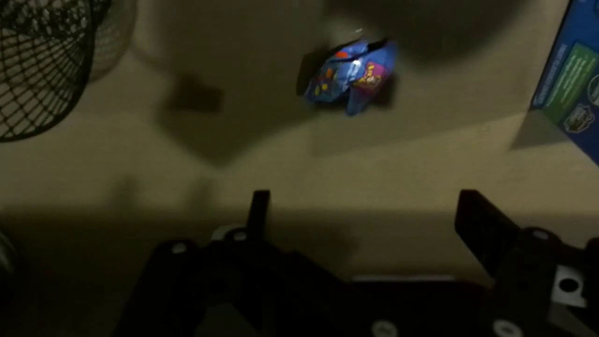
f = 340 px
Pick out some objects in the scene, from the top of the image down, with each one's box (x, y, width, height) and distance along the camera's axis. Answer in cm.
black wire mesh basket: [0, 0, 111, 142]; 26.1 cm
blue box: [532, 0, 67, 164]; 27.9 cm
blue candy wrapper: [304, 40, 94, 76]; 25.8 cm

